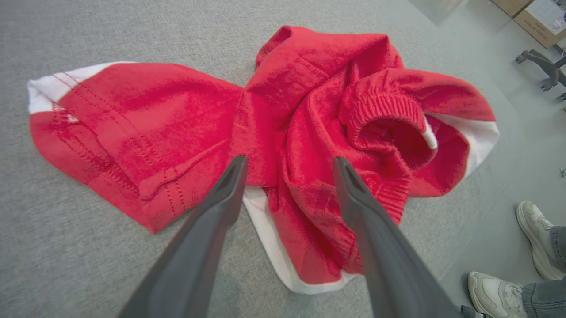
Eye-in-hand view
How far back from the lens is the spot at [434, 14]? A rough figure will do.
157 cm

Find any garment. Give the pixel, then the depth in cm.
[176, 114], 14 cm

